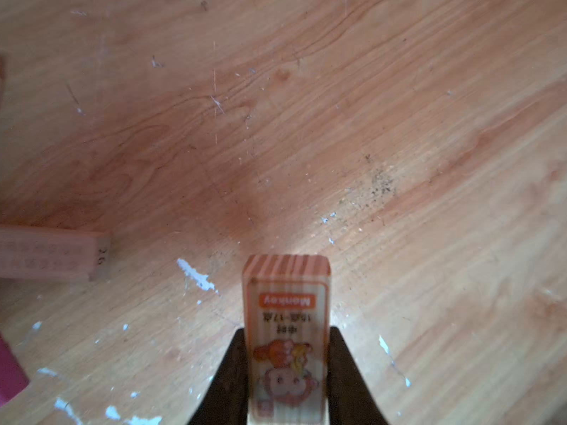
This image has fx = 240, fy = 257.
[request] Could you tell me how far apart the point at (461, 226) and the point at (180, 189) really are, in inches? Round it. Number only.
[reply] 8
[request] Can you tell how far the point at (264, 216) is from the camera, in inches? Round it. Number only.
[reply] 6
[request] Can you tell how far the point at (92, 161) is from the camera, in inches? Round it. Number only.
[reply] 6
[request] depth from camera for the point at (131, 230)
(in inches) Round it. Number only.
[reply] 6
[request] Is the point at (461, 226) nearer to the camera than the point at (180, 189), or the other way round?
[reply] point at (180, 189)
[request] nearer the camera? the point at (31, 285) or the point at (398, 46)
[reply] point at (31, 285)
